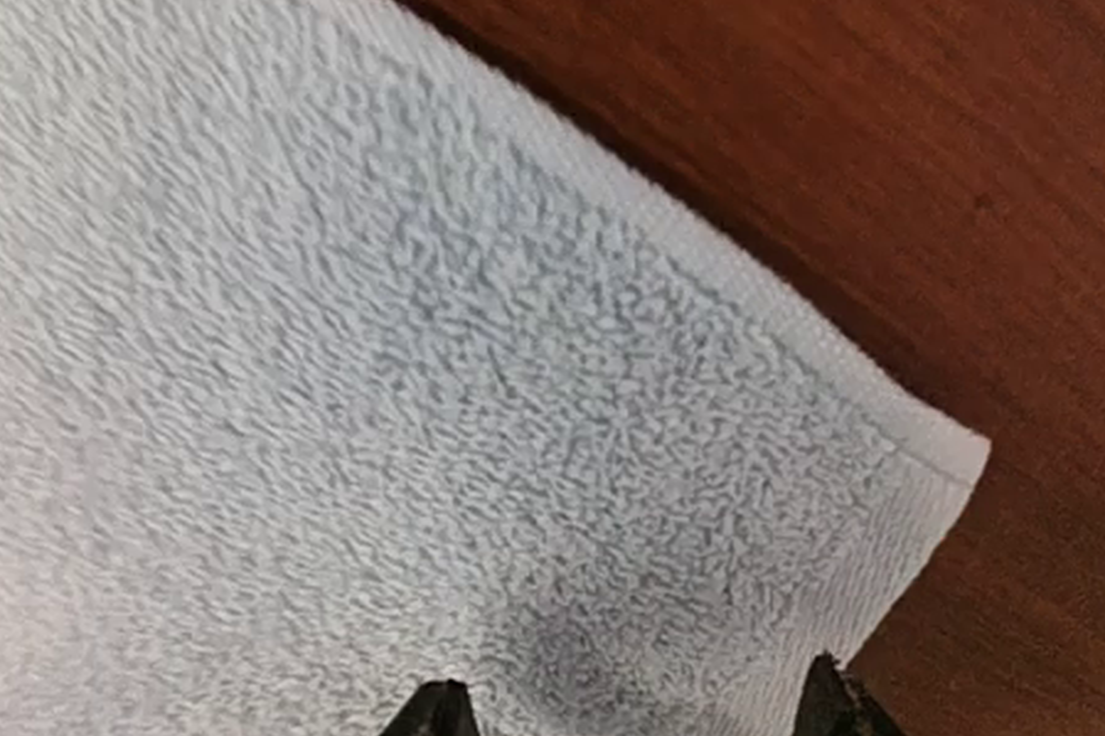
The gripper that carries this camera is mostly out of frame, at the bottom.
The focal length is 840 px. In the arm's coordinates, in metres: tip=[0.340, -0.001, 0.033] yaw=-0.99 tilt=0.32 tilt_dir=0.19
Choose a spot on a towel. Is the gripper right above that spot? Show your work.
Towel: pixel (279, 380)
Going straight down, the gripper lands at: (624, 649)
Offset right in the picture ~ -0.042 m
Offset up in the picture ~ 0.041 m
Picture right, in the arm's axes = (cos(yaw), sin(yaw)) = (cos(-0.99), sin(-0.99)) = (0.549, -0.836)
Picture up, in the arm's axes = (-sin(yaw), cos(yaw)) = (0.836, 0.549)
Move = offset right * picture right + offset up * picture up = -0.042 * (0.549, -0.836) + 0.041 * (0.836, 0.549) = (0.011, 0.058) m
New position = tip + move = (0.340, -0.001) + (0.011, 0.058) = (0.351, 0.057) m
Distance to move = sqrt(0.011**2 + 0.058**2) = 0.059 m
Lined up (within 0.02 m)? 0.059 >= 0.02, so no
